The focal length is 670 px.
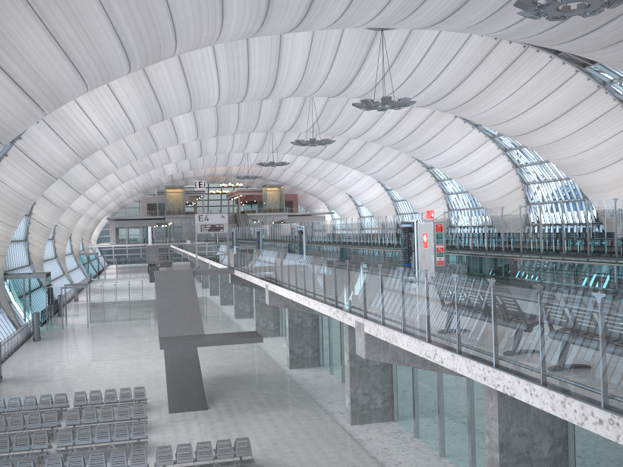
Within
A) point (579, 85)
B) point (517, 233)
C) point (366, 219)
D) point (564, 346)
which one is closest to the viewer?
point (564, 346)

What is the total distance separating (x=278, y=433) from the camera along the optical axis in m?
22.2

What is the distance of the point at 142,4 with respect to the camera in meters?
24.9

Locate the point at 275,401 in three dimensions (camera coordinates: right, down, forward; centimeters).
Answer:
(-142, 657, 2636)

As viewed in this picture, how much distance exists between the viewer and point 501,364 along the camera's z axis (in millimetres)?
7826

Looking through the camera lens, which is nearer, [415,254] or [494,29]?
[415,254]

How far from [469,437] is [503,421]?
4836 mm

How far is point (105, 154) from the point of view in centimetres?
6010

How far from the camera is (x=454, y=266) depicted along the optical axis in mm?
19483

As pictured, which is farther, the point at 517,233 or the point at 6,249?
the point at 6,249

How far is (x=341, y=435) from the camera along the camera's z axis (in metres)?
21.8

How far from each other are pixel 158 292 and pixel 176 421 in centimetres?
611

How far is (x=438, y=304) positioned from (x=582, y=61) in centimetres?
4141

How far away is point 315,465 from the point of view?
19.1m

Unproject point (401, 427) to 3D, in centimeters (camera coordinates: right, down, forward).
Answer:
(302, 656, 2274)

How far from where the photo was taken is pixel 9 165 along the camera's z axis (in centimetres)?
4082

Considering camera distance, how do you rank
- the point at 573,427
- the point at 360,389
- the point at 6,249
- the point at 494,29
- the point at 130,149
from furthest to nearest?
the point at 130,149
the point at 6,249
the point at 494,29
the point at 360,389
the point at 573,427

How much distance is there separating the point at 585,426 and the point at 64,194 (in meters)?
60.2

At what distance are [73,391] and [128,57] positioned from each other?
47.2 ft

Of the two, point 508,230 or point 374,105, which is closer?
point 508,230

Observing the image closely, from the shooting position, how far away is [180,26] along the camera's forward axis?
27.3 metres

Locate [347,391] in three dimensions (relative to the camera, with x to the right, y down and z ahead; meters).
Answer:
(1.27, 5.50, 23.42)

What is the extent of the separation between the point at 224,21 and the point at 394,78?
21851 millimetres
